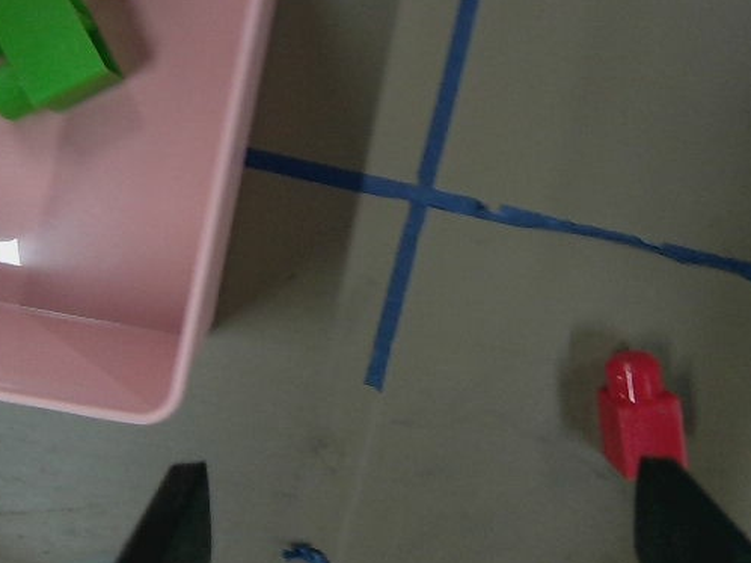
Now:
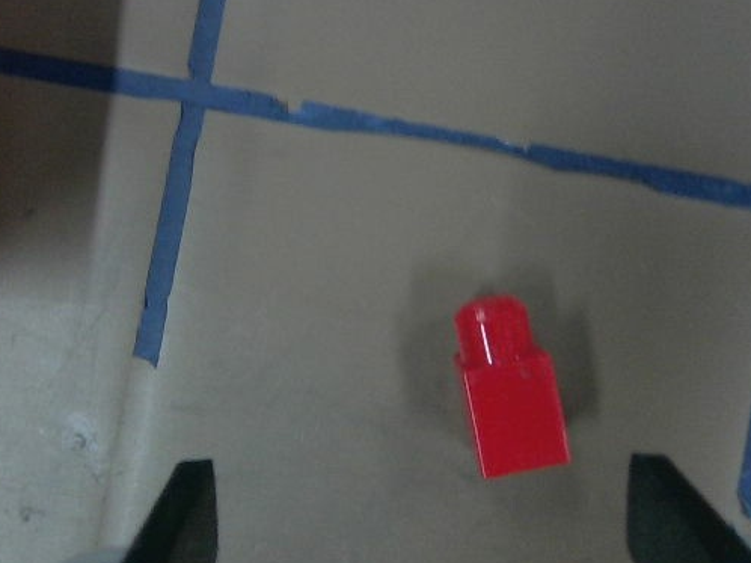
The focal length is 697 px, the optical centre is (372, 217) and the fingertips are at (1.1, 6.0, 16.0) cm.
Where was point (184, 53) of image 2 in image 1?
[415, 165]
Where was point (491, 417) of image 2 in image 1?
[633, 438]
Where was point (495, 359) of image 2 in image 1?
[636, 398]
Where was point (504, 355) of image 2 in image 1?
[643, 395]
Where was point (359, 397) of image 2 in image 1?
[527, 417]
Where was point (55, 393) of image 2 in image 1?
[304, 409]
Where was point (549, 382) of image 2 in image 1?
[676, 415]
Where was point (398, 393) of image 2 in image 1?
[555, 414]
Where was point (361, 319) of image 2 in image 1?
[532, 362]
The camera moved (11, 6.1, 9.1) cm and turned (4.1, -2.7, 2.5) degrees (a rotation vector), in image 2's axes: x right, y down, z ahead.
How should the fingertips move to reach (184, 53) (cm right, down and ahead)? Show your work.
In image 1: (415, 165)
Lens distortion: small
Without the rotation = (415, 165) rotated by (-4.1, 2.7, -2.5) degrees = (447, 212)
Shift in x = 447 - 184 = 263 px
Pixels from centre = 447 - 372 = 75 px
Depth = (focal length × move right - pixels from centre × move ahead) / shift = (697 × 11 - 75 × 9.1) / 263 = (7667 - 682.5) / 263 = 6984.5 / 263 = 26.6 cm
Right of the camera = (x - centre x) × depth / focal length = (184 - 372) × 26.6 / 697 = -7.2 cm
Down from the camera = (y - centre y) × depth / focal length = (53 - 217) × 26.6 / 697 = -6.3 cm
Offset = (right, down, depth) - fingertips = (-7.2, -6.3, 26.6) - (1.1, 6.0, 16.0) = (-8.3, -12.3, 10.6) cm
Would the fingertips close on that exact spot? no
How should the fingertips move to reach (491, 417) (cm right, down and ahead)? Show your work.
In image 1: (633, 438)
Lens distortion: small
Without the rotation = (633, 438) rotated by (-4.1, 2.7, -2.5) degrees = (689, 486)
Shift in x = 689 - 491 = 198 px
Pixels from centre = 689 - 372 = 317 px
Depth = (focal length × move right - pixels from centre × move ahead) / shift = (697 × 11 - 317 × 9.1) / 198 = (7667 - 2884.7) / 198 = 4782.3 / 198 = 24.2 cm
Right of the camera = (x - centre x) × depth / focal length = (491 - 372) × 24.2 / 697 = 4.1 cm
Down from the camera = (y - centre y) × depth / focal length = (417 - 217) × 24.2 / 697 = 6.9 cm
Offset = (right, down, depth) - fingertips = (4.1, 6.9, 24.2) - (1.1, 6.0, 16.0) = (3.0, 0.9, 8.2) cm
Would the fingertips close on that exact spot? no
